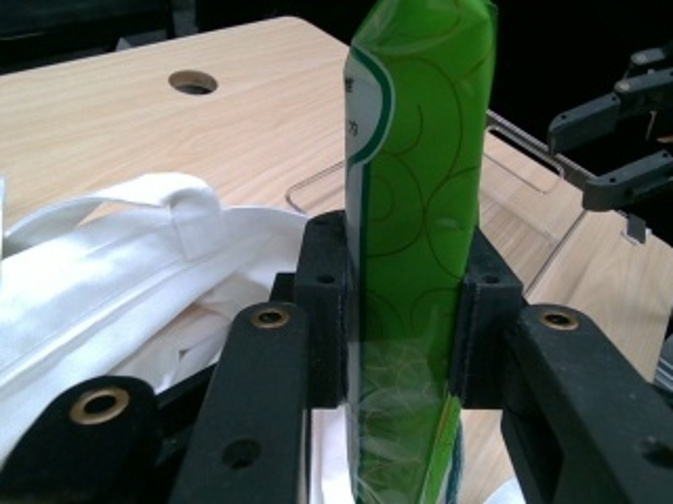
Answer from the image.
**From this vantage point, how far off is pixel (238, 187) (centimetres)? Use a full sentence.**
Along the camera's viewing axis, pixel (238, 187) is 39.6 cm out.

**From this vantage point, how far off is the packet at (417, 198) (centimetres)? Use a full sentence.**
Along the camera's viewing axis, the packet at (417, 198) is 7.7 cm out.

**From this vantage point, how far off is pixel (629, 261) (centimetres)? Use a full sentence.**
Along the camera's viewing axis, pixel (629, 261) is 45.6 cm out.

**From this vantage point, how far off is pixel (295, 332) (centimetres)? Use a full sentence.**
Along the camera's viewing axis, pixel (295, 332) is 7.1 cm out.

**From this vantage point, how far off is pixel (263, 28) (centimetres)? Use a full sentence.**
Along the camera's viewing axis, pixel (263, 28) is 61.2 cm out.

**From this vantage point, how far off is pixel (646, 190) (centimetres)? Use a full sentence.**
Along the camera's viewing axis, pixel (646, 190) is 21.4 cm out.

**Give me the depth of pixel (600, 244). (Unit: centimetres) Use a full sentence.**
Pixel (600, 244) sits 46.2 cm from the camera.

